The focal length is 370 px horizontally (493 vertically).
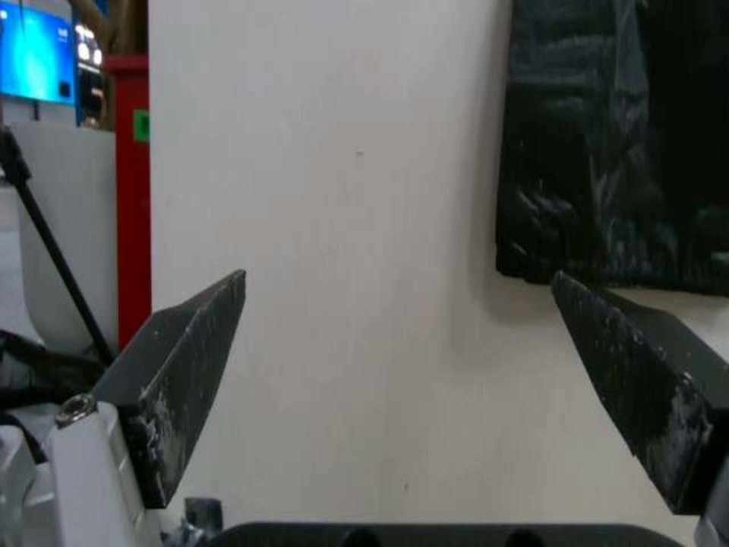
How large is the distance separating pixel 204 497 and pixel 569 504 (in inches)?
19.61

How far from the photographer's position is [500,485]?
0.470 m

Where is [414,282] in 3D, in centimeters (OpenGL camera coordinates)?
(6.0, -0.7, -45.6)

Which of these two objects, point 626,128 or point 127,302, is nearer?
point 626,128

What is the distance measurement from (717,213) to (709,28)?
0.137 meters

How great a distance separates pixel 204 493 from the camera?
1.760ft

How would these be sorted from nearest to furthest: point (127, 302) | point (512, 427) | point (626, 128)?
point (626, 128) → point (512, 427) → point (127, 302)

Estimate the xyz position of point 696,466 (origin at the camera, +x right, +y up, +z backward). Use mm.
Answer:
(66, -29, -73)

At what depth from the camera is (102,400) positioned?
0.075m

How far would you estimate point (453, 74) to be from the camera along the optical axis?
42.1 centimetres

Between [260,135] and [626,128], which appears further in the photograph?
[260,135]

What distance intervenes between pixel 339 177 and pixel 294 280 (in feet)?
0.376

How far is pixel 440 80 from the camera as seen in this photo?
424 mm

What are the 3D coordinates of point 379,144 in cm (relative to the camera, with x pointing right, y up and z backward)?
(1.7, 11.7, -44.3)

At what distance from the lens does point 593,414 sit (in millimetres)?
444

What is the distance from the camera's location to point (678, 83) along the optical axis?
0.364 m

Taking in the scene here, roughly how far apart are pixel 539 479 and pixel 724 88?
1.220 ft

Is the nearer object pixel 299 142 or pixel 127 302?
pixel 299 142

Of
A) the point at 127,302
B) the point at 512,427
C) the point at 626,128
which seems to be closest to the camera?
the point at 626,128

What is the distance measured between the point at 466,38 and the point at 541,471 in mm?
402

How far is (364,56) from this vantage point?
43.4 centimetres

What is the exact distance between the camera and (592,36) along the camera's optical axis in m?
0.364

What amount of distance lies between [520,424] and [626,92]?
299mm
